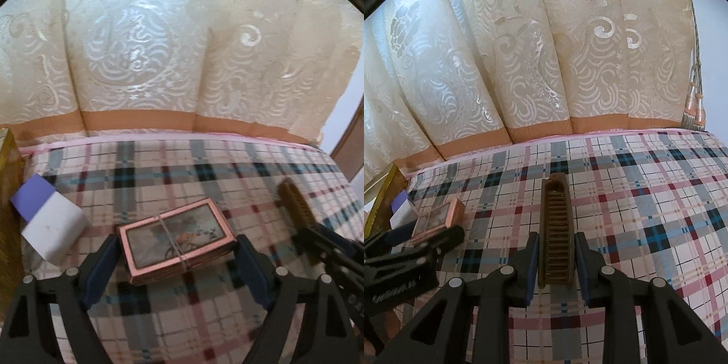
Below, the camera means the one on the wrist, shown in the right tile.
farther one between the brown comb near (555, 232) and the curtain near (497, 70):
The curtain.
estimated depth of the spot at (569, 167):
20.5 cm.
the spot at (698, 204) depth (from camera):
13.1 cm.
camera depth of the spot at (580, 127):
24.9 cm.
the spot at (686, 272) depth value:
9.0 cm.
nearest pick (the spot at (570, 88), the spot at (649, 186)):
The spot at (649, 186).
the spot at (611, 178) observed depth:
18.1 cm.
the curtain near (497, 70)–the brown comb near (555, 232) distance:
20.9 cm.
